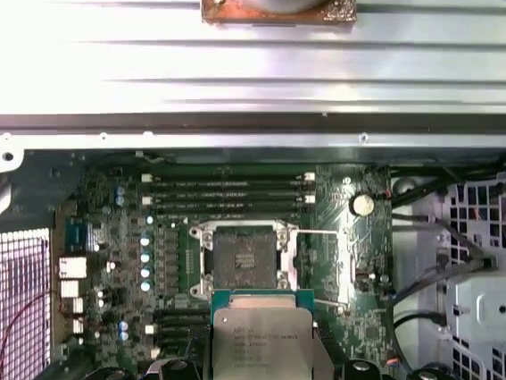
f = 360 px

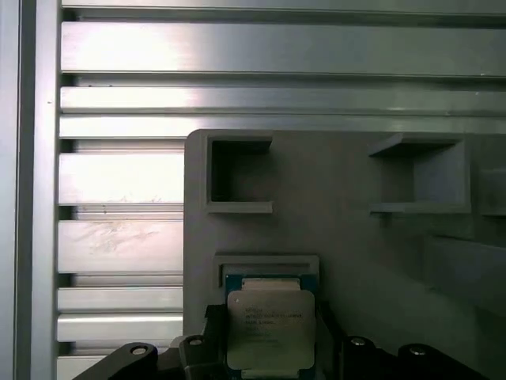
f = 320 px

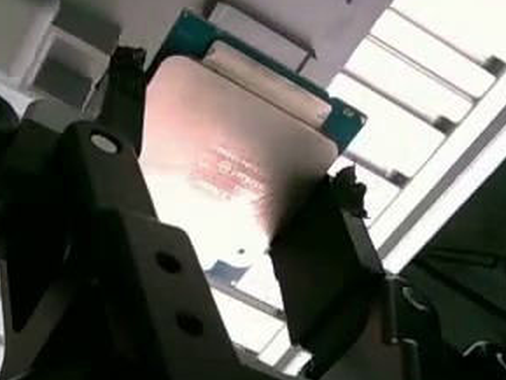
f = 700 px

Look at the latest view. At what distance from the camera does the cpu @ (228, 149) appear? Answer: The cpu @ (228, 149) appears at a camera distance of 14.5 cm.
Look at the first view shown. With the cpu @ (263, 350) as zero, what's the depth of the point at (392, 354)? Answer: The offset in depth of the point at (392, 354) relative to the cpu @ (263, 350) is 19.2 cm.
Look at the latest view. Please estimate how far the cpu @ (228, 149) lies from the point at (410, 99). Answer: Measured point to point, the cpu @ (228, 149) and the point at (410, 99) are 26.3 cm apart.
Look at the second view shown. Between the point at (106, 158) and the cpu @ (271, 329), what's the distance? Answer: Going straight from the point at (106, 158) to the cpu @ (271, 329) covers 13.4 cm.
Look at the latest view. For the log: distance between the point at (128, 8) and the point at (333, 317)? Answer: The Euclidean distance from the point at (128, 8) to the point at (333, 317) measures 25.7 cm.
